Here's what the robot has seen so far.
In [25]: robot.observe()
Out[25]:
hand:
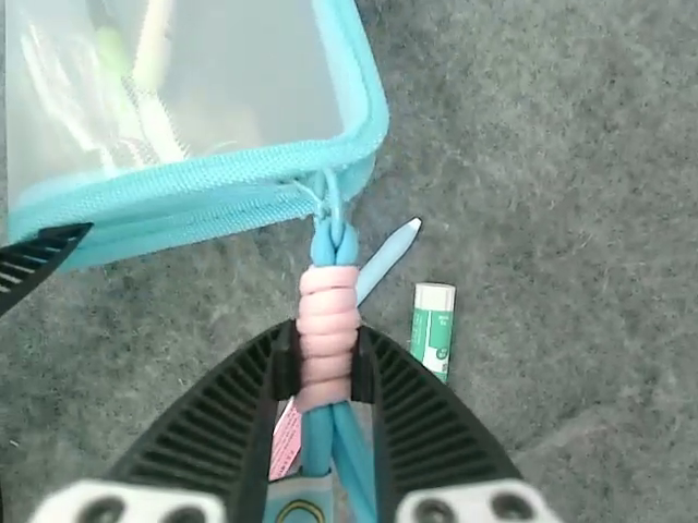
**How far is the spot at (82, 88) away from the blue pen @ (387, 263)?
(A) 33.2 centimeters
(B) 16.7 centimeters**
(B) 16.7 centimeters

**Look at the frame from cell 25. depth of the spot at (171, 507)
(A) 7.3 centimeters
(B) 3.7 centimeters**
(A) 7.3 centimeters

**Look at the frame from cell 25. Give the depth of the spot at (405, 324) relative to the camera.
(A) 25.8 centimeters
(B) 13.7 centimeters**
(A) 25.8 centimeters

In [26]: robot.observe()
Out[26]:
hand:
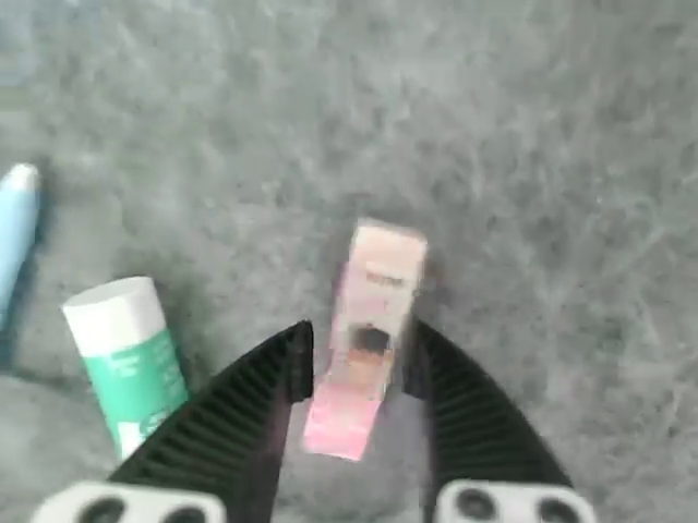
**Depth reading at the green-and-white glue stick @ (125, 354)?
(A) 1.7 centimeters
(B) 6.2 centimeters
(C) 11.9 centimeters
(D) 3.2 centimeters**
(C) 11.9 centimeters

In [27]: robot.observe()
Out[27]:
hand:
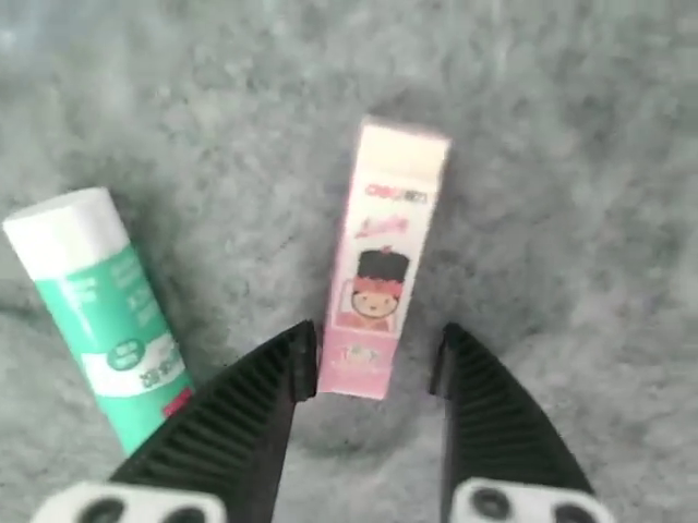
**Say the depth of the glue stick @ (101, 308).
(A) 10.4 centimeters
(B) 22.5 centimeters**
(A) 10.4 centimeters

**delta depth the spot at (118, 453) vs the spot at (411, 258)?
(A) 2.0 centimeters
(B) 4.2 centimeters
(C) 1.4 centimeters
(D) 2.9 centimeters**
(B) 4.2 centimeters

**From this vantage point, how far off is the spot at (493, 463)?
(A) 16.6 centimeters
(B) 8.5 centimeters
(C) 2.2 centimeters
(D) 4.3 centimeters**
(B) 8.5 centimeters

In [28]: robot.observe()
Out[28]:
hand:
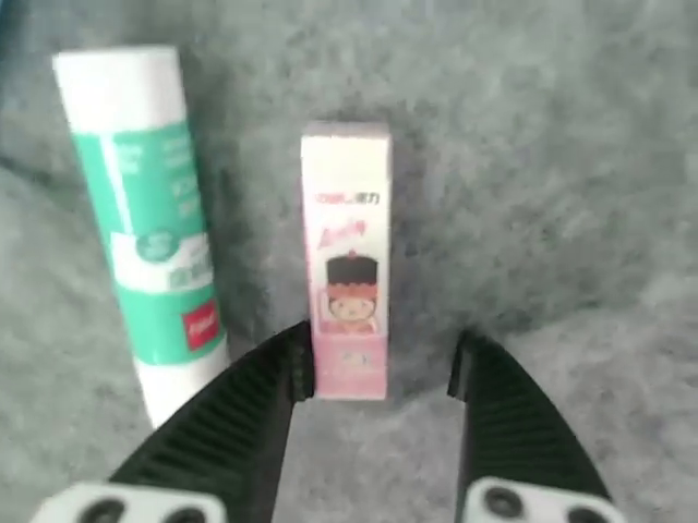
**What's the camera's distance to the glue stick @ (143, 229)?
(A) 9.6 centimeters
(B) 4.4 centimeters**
(A) 9.6 centimeters

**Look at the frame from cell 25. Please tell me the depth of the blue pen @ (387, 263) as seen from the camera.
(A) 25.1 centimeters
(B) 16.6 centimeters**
(A) 25.1 centimeters

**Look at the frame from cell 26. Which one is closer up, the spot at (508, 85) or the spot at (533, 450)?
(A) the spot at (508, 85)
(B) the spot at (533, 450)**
(B) the spot at (533, 450)

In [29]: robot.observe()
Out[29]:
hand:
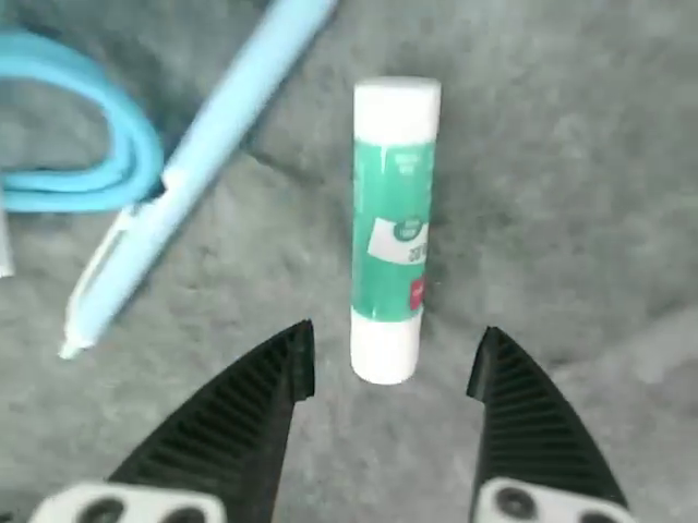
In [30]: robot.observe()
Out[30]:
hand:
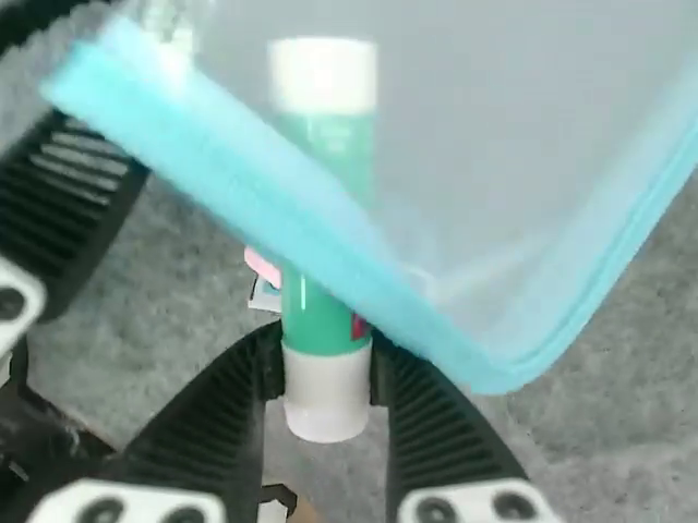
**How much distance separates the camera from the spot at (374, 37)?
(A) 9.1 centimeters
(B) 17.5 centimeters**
(B) 17.5 centimeters

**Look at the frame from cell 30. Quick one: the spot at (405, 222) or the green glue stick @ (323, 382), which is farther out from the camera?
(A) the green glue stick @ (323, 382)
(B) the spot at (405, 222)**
(B) the spot at (405, 222)

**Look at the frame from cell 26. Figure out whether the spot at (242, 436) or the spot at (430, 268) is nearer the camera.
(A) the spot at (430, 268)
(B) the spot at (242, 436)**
(B) the spot at (242, 436)

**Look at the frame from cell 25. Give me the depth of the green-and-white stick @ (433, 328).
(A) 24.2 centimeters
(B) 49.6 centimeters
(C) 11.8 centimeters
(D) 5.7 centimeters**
(A) 24.2 centimeters

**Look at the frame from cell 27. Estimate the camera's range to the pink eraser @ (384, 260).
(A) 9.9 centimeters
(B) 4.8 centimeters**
(A) 9.9 centimeters

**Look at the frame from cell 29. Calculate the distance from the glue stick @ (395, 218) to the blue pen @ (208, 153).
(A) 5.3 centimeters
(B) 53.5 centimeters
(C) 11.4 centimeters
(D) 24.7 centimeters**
(A) 5.3 centimeters

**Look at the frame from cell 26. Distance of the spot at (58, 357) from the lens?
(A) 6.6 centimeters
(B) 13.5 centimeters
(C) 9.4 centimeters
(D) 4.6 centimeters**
(B) 13.5 centimeters

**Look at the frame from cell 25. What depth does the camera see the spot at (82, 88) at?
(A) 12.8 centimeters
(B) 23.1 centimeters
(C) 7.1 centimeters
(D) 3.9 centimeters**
(B) 23.1 centimeters

